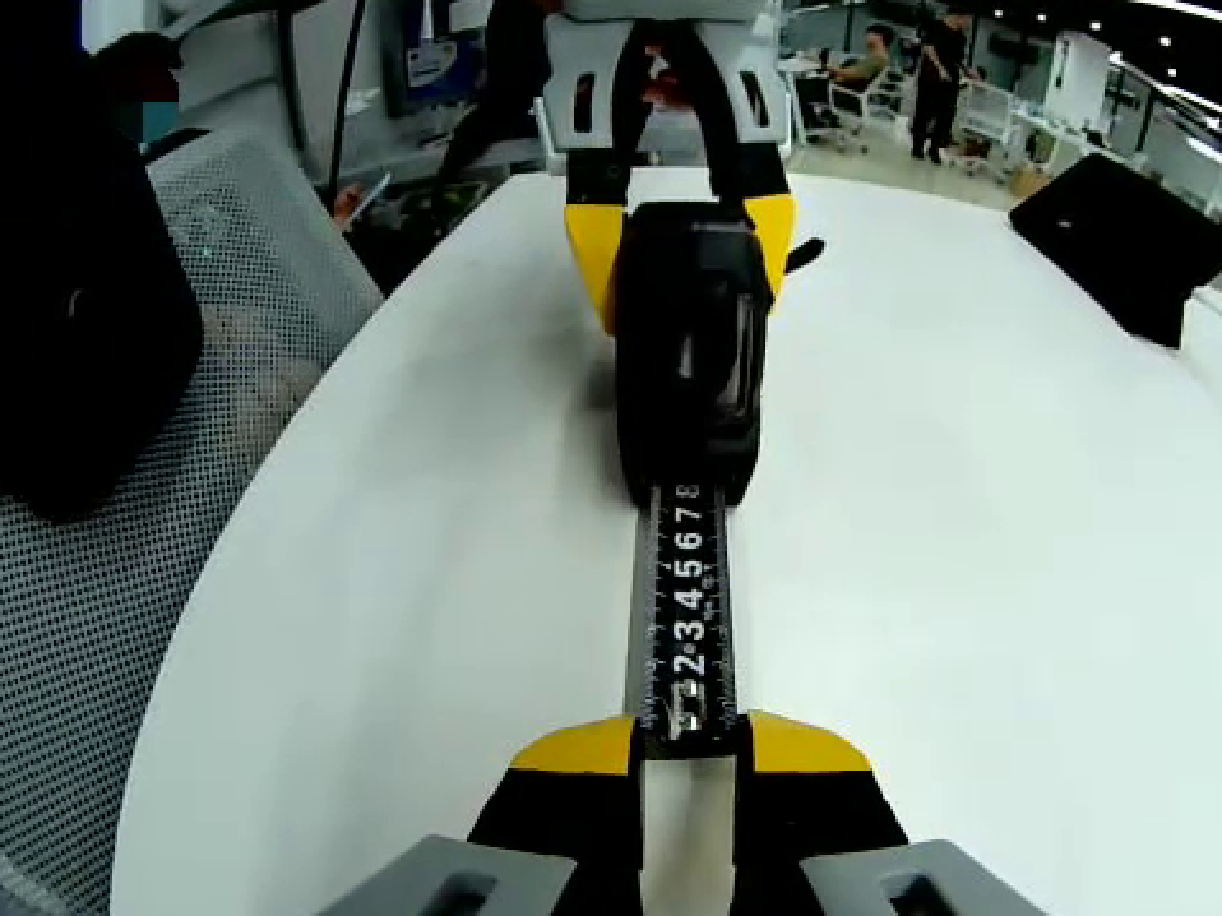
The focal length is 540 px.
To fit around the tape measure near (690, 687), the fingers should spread 22 mm.
